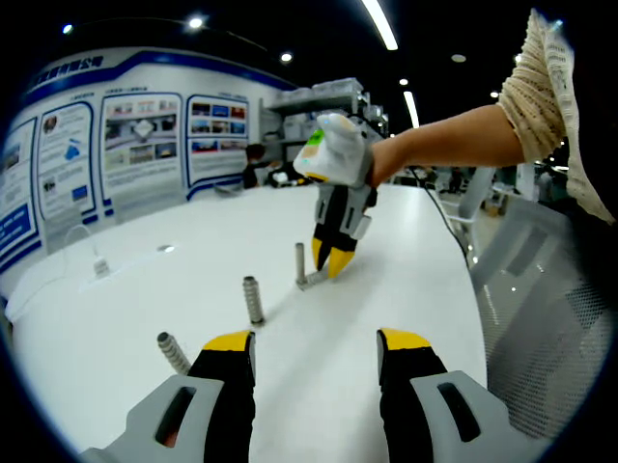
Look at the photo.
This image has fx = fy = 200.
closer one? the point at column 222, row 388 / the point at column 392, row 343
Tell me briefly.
The point at column 222, row 388, it seems.
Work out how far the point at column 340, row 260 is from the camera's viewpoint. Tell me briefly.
26 cm from the camera.
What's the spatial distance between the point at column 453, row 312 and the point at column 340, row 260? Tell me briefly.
It's about 16 cm.
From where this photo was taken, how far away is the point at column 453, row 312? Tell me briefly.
20 cm from the camera.
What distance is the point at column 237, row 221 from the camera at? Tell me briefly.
58 cm, roughly.
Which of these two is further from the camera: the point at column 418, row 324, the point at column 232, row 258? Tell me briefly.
It would be the point at column 232, row 258.
